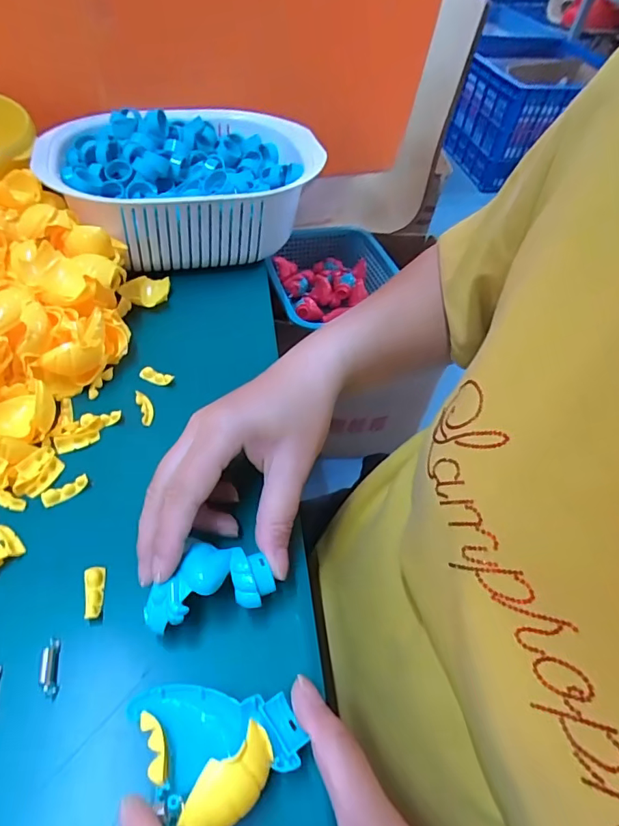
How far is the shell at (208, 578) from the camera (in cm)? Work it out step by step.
Edge pixels: (143, 610), (272, 574)
Real size: about 6.9 cm
Size in pixels = sqrt((272 - 143)^2 + (610 - 574)^2) = 134 px
Focal length: about 480 px
Depth = focal length * real size / size in pixels = 480 * 6.9 / 134 = 24.7 cm
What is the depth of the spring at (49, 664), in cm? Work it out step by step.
Edge pixels: (53, 639), (48, 696)
Real size: about 2.9 cm
Size in pixels = sqrt((53 - 48)^2 + (696 - 639)^2) = 57 px
Depth = focal length * real size / size in pixels = 480 * 2.9 / 57 = 24.4 cm
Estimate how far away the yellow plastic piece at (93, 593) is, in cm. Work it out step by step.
Edge pixels: (94, 566), (94, 620)
Real size: about 3.0 cm
Size in pixels = 620 - 566 = 54 px
Depth = focal length * real size / size in pixels = 480 * 3.0 / 54 = 26.7 cm
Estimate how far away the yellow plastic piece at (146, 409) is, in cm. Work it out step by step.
Edge pixels: (138, 391), (149, 426)
Real size: about 2.8 cm
Size in pixels = sqrt((149 - 138)^2 + (426 - 391)^2) = 37 px
Depth = focal length * real size / size in pixels = 480 * 2.8 / 37 = 36.3 cm
